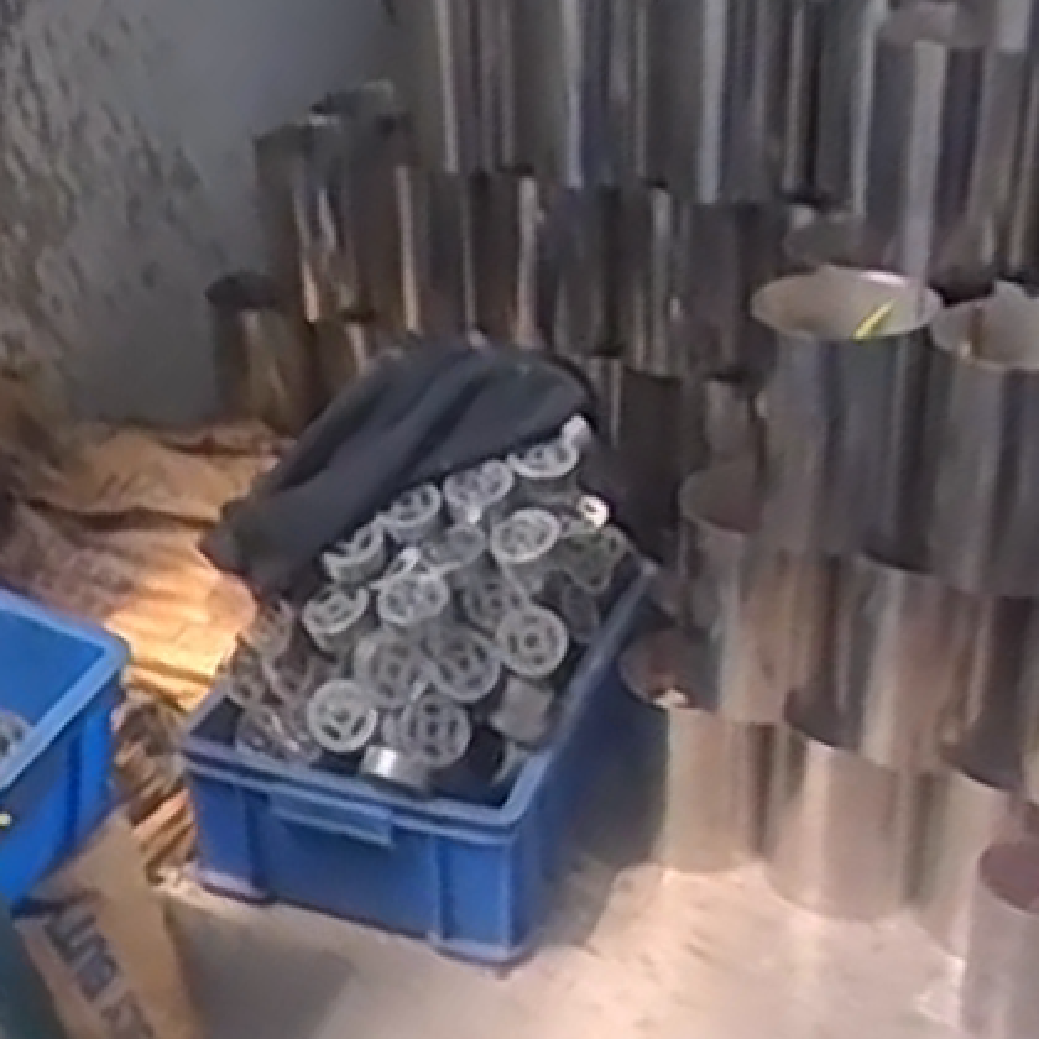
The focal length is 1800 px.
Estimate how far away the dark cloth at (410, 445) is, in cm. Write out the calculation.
Edges: (209, 560), (536, 353)
Real size: about 29.1 cm
Apparent size = sqrt((536 - 209)^2 + (560 - 353)^2) = 387 px
Distance from the camera = focal length * real size / apparent size = 1800 * 29.1 / 387 = 135.3 cm
